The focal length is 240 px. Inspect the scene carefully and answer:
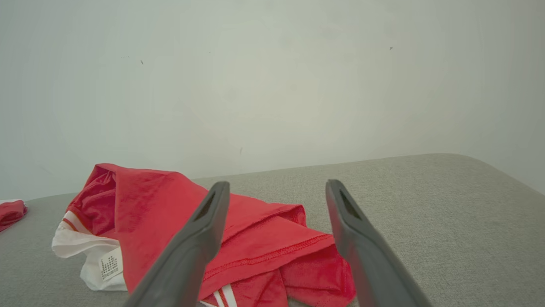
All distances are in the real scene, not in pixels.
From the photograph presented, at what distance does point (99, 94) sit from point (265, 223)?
23.80 inches

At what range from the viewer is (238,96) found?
1.977 feet

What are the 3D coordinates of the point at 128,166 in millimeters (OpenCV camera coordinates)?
(-390, 37, 678)

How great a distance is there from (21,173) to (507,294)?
1.075 meters

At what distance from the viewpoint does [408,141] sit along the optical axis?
59.7 cm

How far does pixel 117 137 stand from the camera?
0.657 meters

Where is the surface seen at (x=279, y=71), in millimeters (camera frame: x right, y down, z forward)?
(18, -186, 579)

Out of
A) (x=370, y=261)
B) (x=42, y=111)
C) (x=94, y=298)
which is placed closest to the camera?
(x=370, y=261)

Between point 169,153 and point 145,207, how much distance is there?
422 mm

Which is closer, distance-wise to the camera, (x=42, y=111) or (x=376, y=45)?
(x=376, y=45)

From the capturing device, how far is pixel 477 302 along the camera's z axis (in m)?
0.172

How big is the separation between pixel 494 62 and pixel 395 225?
0.528m

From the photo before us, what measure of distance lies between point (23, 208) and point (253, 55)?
561 millimetres

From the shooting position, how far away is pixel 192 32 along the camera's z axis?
1.876 ft

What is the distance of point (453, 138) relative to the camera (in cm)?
58.4

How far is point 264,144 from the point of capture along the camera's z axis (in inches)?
24.84

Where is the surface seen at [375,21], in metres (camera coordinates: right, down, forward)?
(0.222, -0.280, 0.535)

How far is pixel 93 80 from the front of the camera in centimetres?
62.0

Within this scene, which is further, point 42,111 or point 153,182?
point 42,111

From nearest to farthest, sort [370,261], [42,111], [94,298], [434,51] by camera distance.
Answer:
1. [370,261]
2. [94,298]
3. [434,51]
4. [42,111]

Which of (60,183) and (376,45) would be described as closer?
(376,45)

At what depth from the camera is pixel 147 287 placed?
62 millimetres

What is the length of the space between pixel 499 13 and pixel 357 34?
0.308m
